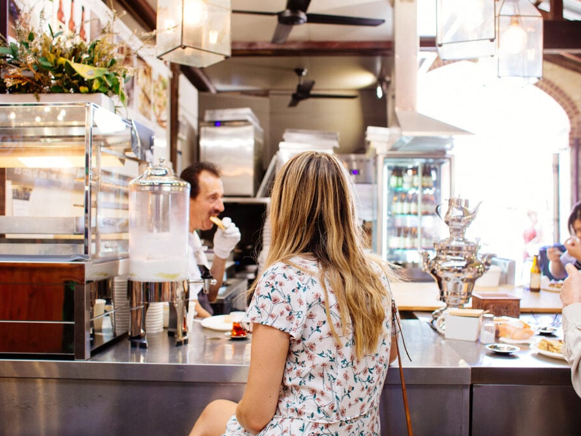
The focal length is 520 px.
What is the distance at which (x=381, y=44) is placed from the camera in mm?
6025

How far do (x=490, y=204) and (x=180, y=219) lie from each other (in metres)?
7.47

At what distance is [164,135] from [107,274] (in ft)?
10.8

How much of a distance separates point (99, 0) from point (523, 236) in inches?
286

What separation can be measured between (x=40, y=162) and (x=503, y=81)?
2.93m

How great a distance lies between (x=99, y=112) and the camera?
2010mm

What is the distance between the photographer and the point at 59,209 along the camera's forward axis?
79.9 inches

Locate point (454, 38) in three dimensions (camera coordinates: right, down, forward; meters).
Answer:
(0.96, -1.05, 3.05)

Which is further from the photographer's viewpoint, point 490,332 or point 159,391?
point 490,332

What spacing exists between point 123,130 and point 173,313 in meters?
0.80

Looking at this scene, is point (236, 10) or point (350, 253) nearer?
point (350, 253)

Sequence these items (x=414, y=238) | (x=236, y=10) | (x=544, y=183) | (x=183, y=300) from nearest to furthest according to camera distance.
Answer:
(x=183, y=300), (x=236, y=10), (x=414, y=238), (x=544, y=183)

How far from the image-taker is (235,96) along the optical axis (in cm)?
717

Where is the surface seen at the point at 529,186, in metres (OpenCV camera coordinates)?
(3.99, -0.53, 8.65)

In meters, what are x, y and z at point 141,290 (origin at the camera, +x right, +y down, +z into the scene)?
(-0.59, 0.29, 2.08)

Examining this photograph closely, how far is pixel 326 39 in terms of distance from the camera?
19.5 feet

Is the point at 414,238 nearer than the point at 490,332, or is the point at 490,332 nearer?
the point at 490,332

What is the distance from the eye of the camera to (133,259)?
82.9 inches

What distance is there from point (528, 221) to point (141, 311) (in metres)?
7.80

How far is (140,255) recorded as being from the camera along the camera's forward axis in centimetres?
211

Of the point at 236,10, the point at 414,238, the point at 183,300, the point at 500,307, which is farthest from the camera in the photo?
the point at 414,238

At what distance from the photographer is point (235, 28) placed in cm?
563

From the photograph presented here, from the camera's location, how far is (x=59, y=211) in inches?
79.8
